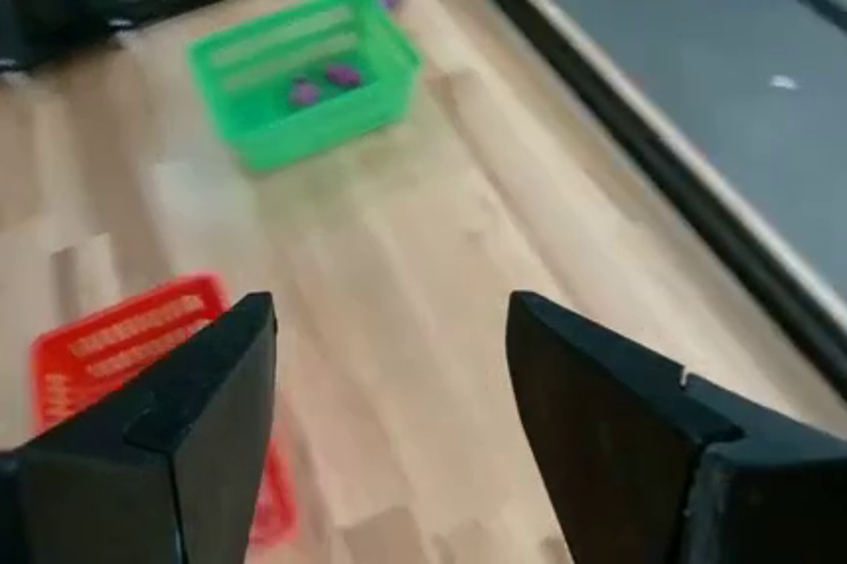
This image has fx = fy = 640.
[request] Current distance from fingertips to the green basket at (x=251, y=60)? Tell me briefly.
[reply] The green basket at (x=251, y=60) sits 44.2 cm from the gripper's fingertips.
